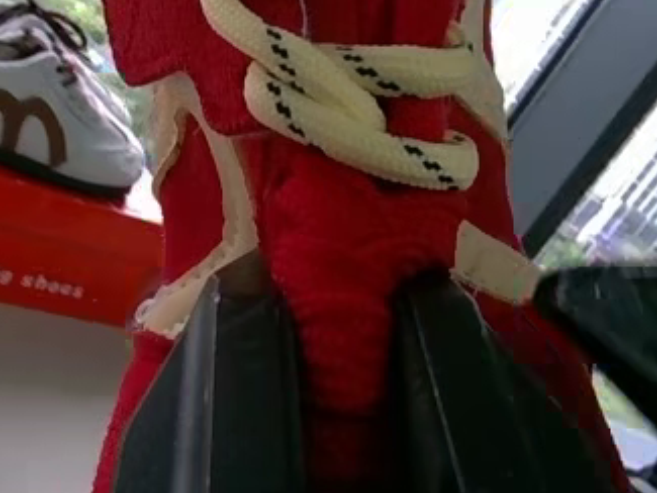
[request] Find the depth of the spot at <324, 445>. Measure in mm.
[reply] 72 millimetres
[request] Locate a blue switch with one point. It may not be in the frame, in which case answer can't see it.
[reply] can't see it
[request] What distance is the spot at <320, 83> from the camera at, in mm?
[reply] 86 millimetres
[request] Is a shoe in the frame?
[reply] yes
